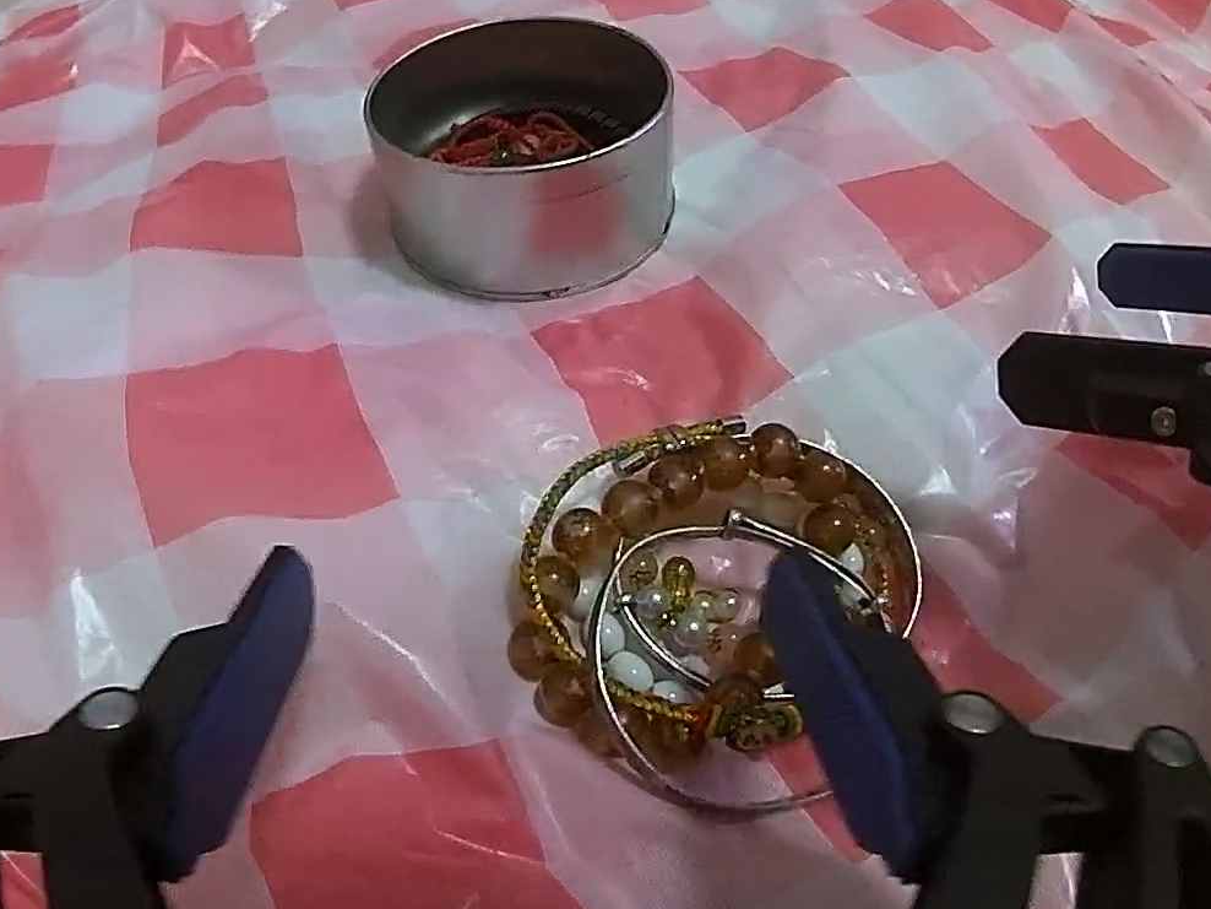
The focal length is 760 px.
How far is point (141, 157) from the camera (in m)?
0.28
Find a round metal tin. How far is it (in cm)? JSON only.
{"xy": [522, 173], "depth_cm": 19.7}
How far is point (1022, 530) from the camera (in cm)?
15.2
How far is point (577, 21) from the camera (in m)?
0.25
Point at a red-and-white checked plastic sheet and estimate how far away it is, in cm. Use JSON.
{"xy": [50, 474], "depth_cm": 14.7}
